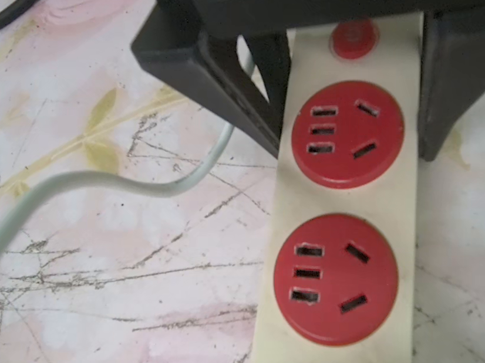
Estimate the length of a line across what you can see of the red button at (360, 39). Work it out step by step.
Real size ≈ 1.7 cm
Edge pixels: (331, 43), (378, 37)
Size in the image = √((378 − 331)² + (43 − 37)²) = 47 px
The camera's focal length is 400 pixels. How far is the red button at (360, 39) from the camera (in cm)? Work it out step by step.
Distance = focal length × real size / size in the image = 400 × 1.7 / 47 = 14.5 cm
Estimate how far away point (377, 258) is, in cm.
11.7
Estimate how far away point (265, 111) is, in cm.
13.3
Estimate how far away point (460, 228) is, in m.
0.143
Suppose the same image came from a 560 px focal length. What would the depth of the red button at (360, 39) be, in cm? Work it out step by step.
Distance = focal length × real size / size in the image = 560 × 1.7 / 47 = 20.3 cm
